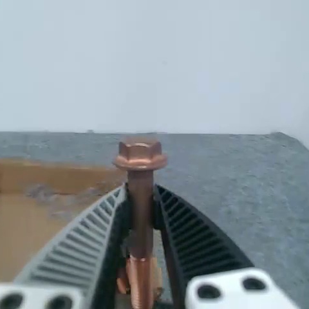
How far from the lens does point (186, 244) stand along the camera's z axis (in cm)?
8.7

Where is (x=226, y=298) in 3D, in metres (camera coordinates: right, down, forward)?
(0.016, 0.032, 0.065)

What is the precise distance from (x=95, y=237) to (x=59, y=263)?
0.012m

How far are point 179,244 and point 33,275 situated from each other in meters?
0.041

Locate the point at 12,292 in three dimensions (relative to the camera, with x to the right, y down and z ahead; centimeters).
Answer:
(-3.3, 3.2, 6.8)

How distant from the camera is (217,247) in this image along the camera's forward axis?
0.276 feet

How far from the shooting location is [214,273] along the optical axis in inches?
3.02

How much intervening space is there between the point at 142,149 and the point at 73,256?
1.76 inches

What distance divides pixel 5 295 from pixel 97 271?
22 millimetres

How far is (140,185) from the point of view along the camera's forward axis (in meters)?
0.112

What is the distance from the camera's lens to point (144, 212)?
4.43 inches

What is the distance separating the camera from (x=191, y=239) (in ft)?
0.291

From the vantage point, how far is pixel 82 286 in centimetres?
7.4

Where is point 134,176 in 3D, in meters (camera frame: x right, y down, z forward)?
(-0.008, 0.008, 0.112)

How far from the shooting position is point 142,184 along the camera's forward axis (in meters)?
0.112

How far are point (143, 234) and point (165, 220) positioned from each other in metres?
0.022

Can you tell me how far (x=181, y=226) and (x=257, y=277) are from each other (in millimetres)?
30

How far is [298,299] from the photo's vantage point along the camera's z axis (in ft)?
0.925

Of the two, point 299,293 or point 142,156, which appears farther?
point 299,293
